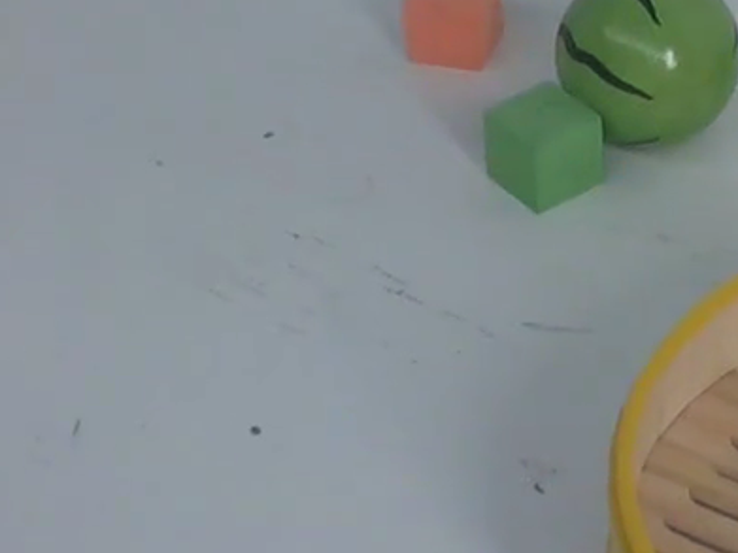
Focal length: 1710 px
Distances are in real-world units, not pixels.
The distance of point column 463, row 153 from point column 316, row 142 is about 6.4 centimetres.
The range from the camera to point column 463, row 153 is 72.6 centimetres.
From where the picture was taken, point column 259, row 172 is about 72.7 centimetres away.
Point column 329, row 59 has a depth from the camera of 79.0 centimetres.
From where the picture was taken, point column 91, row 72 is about 79.9 centimetres away.
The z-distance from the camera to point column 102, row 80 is 79.2 centimetres.
